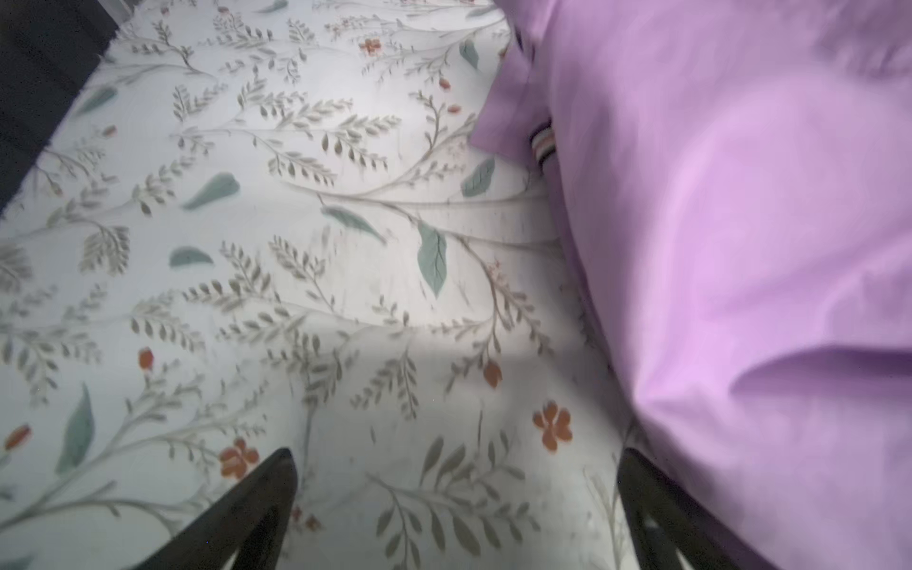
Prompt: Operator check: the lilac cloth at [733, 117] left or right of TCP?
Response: right

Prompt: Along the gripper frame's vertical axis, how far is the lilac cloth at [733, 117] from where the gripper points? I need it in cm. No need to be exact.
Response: up: 9 cm

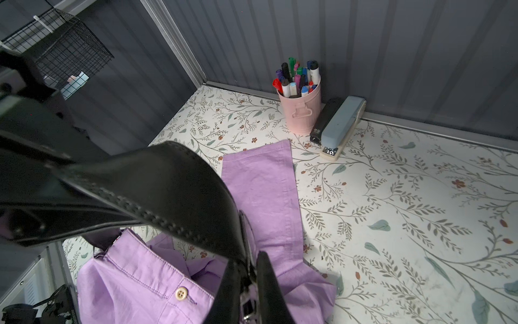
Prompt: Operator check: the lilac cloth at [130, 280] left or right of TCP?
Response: left

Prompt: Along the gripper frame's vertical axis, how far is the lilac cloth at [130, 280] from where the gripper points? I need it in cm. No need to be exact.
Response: down: 16 cm

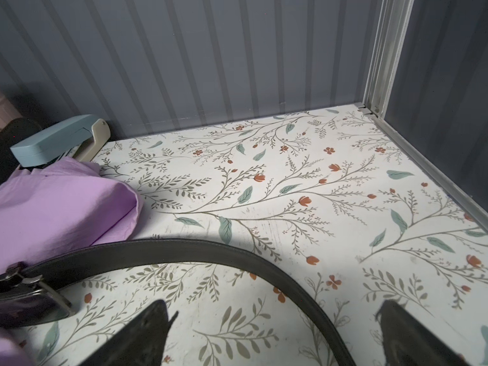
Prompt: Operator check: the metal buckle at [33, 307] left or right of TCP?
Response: left

